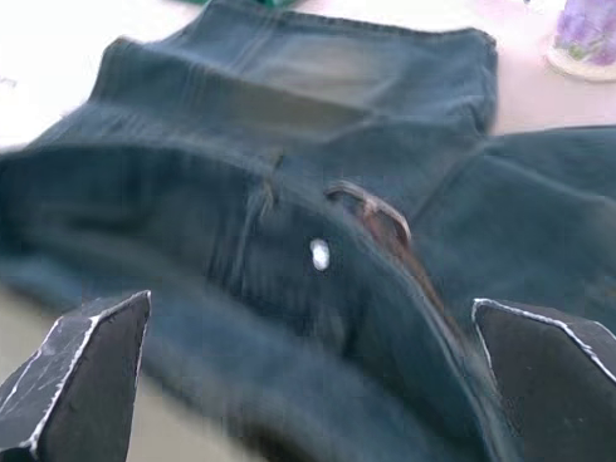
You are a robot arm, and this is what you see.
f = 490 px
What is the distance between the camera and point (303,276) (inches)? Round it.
8 inches

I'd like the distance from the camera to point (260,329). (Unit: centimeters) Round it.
21 centimeters

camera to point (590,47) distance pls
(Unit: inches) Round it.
15 inches

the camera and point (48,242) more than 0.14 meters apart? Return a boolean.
true

